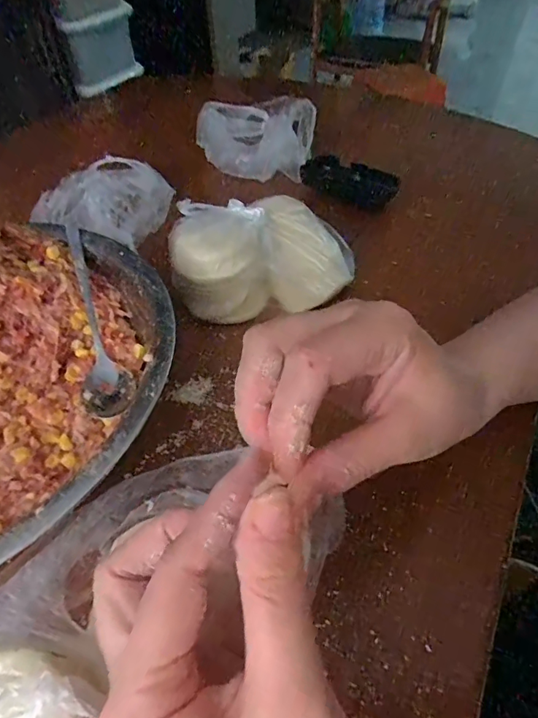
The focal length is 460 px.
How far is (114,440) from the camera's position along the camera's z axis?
227 mm

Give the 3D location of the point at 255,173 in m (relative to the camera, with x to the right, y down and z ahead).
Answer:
(-0.016, -0.223, 0.550)

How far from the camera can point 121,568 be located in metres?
0.169

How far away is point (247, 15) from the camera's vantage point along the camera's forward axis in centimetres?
47.7

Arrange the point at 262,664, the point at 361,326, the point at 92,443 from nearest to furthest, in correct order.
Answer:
the point at 262,664 < the point at 361,326 < the point at 92,443

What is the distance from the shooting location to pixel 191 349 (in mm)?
364

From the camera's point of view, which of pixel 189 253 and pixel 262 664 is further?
pixel 189 253

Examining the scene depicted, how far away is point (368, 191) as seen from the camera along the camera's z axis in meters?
0.537

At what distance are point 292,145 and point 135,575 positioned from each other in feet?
1.638

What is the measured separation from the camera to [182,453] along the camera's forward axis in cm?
30.9

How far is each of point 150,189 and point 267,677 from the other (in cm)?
54.3

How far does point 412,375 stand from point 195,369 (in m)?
0.202

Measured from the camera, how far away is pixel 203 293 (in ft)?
1.205

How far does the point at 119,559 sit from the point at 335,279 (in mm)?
283

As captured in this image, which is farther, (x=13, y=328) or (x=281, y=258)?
(x=281, y=258)

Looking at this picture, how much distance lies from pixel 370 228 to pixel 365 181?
57 millimetres

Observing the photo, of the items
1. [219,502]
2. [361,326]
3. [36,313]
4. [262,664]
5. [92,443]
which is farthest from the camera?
[36,313]

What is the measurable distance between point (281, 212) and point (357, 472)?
0.928 ft

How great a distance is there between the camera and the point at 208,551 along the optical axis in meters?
0.151

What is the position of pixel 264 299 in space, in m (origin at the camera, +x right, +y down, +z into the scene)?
(-0.004, -0.049, 0.378)

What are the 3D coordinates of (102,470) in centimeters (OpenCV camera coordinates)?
(-7.9, 5.3, 21.9)

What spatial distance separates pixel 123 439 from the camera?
229 millimetres
